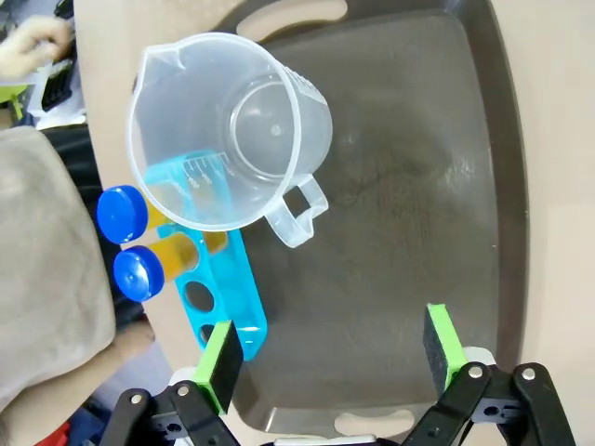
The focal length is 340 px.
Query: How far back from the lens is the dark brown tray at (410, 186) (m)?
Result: As far as I can tell, the dark brown tray at (410, 186) is 0.243 m from the camera.
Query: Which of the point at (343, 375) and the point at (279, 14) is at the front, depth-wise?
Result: Of the point at (343, 375) and the point at (279, 14), the one in front from the camera's view is the point at (279, 14).
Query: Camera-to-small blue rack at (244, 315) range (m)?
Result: The scene depth at the small blue rack at (244, 315) is 0.273 m.
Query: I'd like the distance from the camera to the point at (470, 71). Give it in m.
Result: The point at (470, 71) has a depth from the camera of 0.206 m.
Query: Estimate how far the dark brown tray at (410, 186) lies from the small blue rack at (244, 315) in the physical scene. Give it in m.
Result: The segment joining the small blue rack at (244, 315) and the dark brown tray at (410, 186) has a length of 0.168 m.
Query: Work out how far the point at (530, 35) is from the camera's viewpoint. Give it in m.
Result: The distance from the camera to the point at (530, 35) is 0.186 m.
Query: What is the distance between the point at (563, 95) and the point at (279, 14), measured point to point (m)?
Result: The straight-line distance between the point at (563, 95) and the point at (279, 14) is 0.233 m.
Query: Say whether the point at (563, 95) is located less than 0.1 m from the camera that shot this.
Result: No
